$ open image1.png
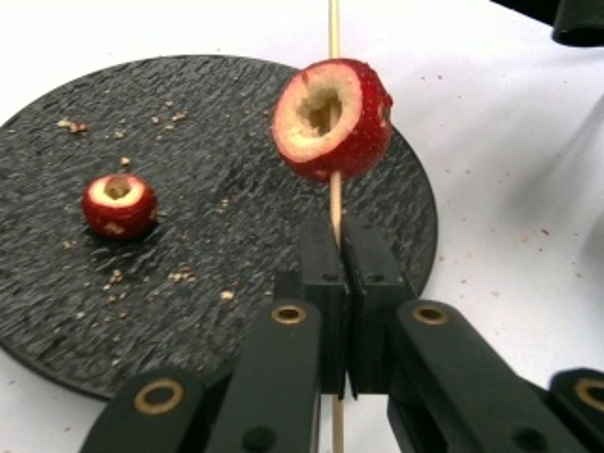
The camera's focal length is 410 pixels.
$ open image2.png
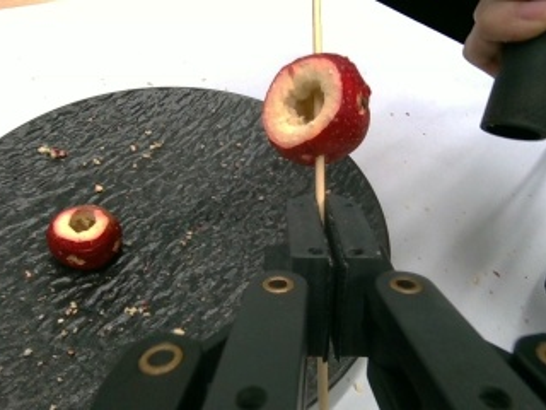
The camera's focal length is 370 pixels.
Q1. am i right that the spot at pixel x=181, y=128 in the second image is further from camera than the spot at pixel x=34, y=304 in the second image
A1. yes

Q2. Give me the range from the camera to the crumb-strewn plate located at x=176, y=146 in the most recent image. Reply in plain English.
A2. The camera is separated from the crumb-strewn plate located at x=176, y=146 in the most recent image by 0.226 m.

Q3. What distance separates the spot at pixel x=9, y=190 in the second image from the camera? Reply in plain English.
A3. The camera sees the spot at pixel x=9, y=190 in the second image at a depth of 0.180 m.

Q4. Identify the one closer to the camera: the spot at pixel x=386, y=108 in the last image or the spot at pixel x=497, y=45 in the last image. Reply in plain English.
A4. Of the spot at pixel x=386, y=108 in the last image and the spot at pixel x=497, y=45 in the last image, the shallower in depth is the spot at pixel x=497, y=45 in the last image.

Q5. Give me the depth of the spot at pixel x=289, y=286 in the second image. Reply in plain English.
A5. The range from the camera to the spot at pixel x=289, y=286 in the second image is 0.070 m.

